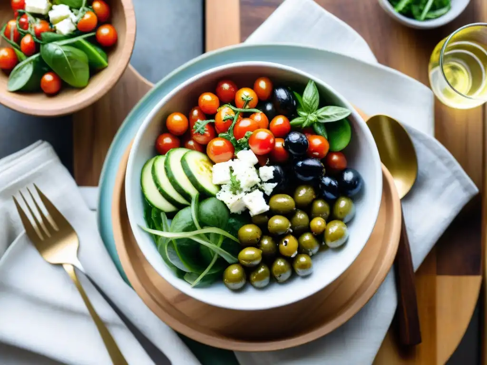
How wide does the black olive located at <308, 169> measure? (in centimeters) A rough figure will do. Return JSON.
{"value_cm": 2}

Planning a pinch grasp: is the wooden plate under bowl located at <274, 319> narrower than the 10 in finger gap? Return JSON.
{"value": true}

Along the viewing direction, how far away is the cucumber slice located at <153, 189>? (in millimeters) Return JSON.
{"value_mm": 600}

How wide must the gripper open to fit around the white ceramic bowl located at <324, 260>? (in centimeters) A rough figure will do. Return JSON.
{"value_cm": 21}

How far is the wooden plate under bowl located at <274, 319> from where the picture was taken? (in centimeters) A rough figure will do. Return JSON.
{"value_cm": 63}

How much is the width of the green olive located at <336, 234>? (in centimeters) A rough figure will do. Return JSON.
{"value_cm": 2}

